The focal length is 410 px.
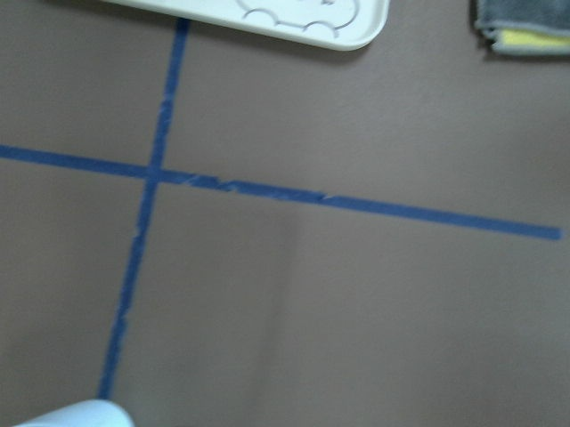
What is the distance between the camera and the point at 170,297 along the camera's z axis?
11.73 inches

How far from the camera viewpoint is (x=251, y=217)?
0.312 meters

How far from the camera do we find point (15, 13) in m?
0.323

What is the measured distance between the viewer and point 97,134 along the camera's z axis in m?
0.312

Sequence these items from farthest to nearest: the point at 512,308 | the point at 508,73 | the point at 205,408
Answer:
the point at 508,73
the point at 512,308
the point at 205,408

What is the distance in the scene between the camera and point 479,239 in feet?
1.059

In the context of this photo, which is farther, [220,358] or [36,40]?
[36,40]

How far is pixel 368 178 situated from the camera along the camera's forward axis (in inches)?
12.74

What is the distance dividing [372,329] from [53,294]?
0.231 m

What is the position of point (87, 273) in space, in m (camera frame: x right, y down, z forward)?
(-0.143, 0.044, 0.296)

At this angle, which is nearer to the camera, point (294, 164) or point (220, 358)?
point (220, 358)

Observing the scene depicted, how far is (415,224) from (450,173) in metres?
0.052

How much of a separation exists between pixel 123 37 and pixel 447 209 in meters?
0.290

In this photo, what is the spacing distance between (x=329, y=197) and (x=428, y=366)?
145 millimetres

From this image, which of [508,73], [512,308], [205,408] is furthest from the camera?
[508,73]

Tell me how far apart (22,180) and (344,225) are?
242 millimetres

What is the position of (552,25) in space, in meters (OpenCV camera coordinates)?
(0.224, -0.157, 0.343)

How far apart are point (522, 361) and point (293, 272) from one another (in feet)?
0.610

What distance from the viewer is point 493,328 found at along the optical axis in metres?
0.313

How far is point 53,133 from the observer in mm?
310

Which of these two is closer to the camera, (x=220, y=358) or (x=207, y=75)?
(x=220, y=358)

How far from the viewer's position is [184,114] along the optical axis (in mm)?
320

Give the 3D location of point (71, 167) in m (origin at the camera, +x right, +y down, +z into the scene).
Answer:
(-0.160, -0.033, 0.307)
